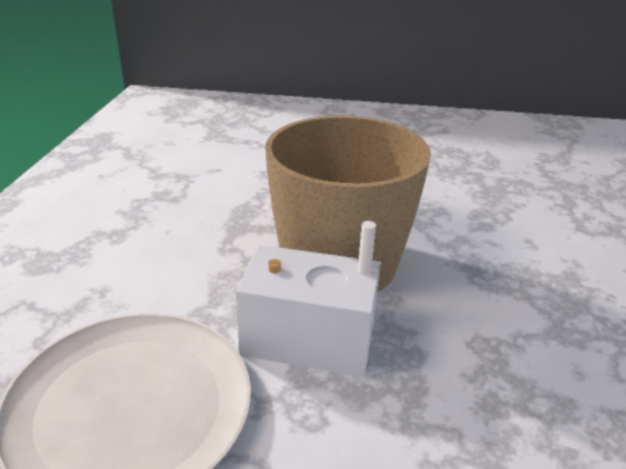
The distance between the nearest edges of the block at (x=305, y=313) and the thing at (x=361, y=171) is 0.013 metres.
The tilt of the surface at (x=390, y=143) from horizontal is 86°.
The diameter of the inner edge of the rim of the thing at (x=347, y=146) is 0.121 metres.
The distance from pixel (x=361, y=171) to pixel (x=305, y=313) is 0.189 metres.
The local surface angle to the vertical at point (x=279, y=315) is 0°.
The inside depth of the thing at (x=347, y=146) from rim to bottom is 0.107 metres.
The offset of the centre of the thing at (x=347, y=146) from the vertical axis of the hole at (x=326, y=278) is 0.102 metres.
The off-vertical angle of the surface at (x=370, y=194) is 3°.
